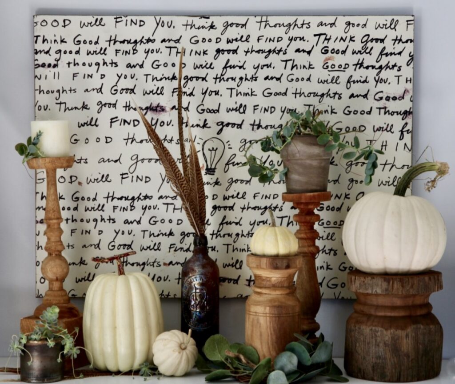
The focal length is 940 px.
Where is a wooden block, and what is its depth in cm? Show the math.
Position in the image: (393, 328)
Edges: (392, 382), (395, 275)
Apparent size = sqrt((395 - 392)**2 + (382 - 275)**2) = 107 px
True size ~ 19.3 cm
Depth = focal length * true size / apparent size = 940 * 19.3 / 107 = 169.6 cm
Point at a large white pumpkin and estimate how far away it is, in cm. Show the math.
Position in the image: (393, 234)
Edges: (342, 231), (446, 237)
Apparent size = sqrt((446 - 342)**2 + (237 - 231)**2) = 104 px
True size ~ 18.9 cm
Depth = focal length * true size / apparent size = 940 * 18.9 / 104 = 170.8 cm
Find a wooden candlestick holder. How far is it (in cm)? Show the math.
Position in the image: (55, 258)
Edges: (49, 158), (65, 364)
Apparent size = sqrt((65 - 49)**2 + (364 - 158)**2) = 207 px
True size ~ 40.3 cm
Depth = focal length * true size / apparent size = 940 * 40.3 / 207 = 183.0 cm
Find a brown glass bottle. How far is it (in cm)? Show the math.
Position in the image: (201, 294)
Edges: (200, 236), (201, 349)
Apparent size = sqrt((201 - 200)**2 + (349 - 236)**2) = 113 px
True size ~ 21.9 cm
Depth = focal length * true size / apparent size = 940 * 21.9 / 113 = 182.2 cm
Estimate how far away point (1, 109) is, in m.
1.943
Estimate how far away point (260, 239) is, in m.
1.717
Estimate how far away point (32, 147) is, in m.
1.809
